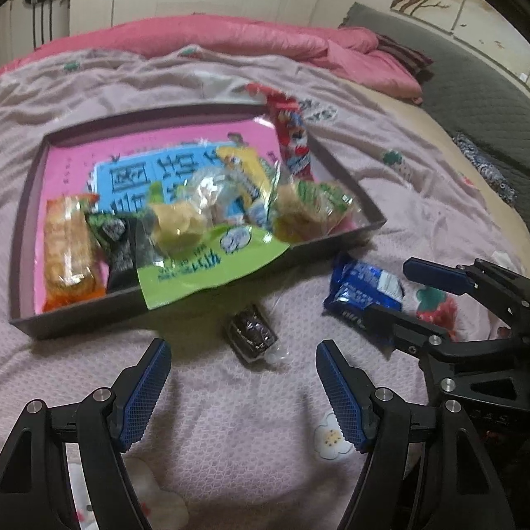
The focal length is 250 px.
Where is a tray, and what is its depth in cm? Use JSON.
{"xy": [126, 303], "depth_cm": 13.2}
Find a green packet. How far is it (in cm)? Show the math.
Location: (231, 252)
Opposite edges: (140, 287), (272, 234)
Size in the image = sqrt((272 - 140)**2 + (287 - 234)**2) = 142 px
True size ~ 7.9 cm
Depth = focal length * true size / size in the image = 250 * 7.9 / 142 = 13.9 cm
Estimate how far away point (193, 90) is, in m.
0.32
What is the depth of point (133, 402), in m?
0.07
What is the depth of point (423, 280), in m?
0.16
